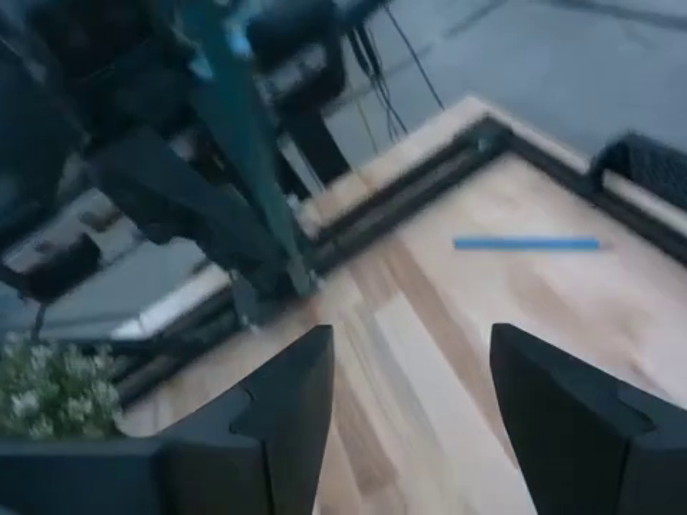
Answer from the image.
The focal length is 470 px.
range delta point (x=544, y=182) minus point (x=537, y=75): -1639 millimetres
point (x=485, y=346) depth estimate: 450 millimetres
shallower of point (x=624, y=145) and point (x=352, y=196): point (x=624, y=145)
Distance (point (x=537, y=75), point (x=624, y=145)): 1967 millimetres
